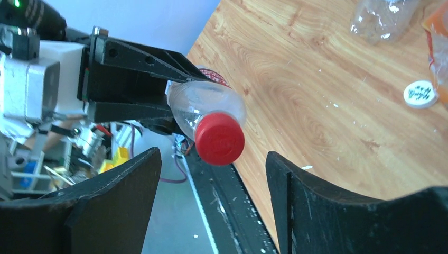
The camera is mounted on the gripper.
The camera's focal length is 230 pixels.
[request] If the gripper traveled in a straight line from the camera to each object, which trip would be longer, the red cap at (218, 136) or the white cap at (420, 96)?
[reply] the white cap
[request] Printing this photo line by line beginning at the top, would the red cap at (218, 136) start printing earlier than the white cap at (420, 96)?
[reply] no
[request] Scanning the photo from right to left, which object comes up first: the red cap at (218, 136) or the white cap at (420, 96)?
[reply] the white cap
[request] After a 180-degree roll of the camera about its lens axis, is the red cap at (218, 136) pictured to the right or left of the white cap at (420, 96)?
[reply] right
